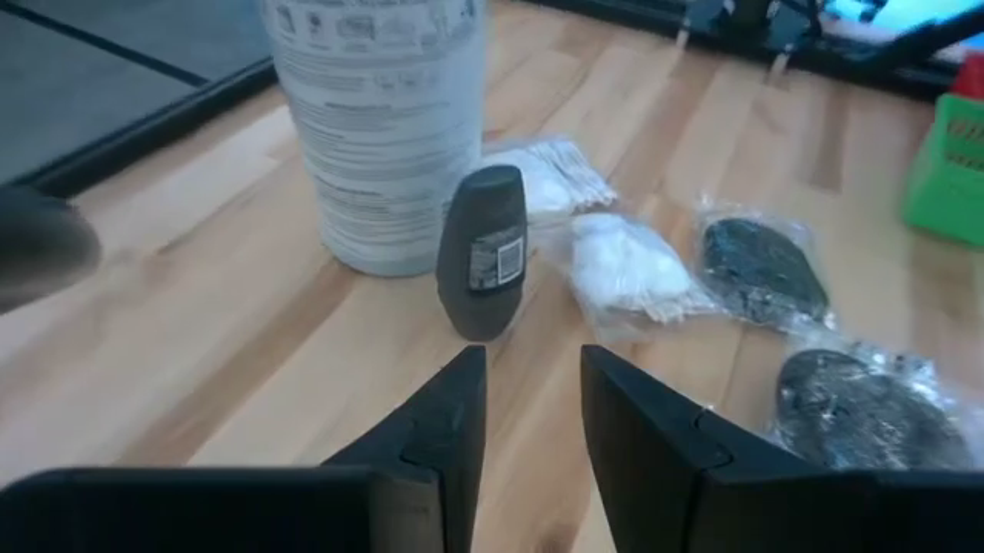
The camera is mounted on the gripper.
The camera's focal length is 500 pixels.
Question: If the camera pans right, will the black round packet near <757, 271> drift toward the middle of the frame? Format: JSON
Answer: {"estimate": "yes"}

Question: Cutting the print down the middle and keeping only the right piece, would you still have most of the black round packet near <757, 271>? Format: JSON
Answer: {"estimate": "yes"}

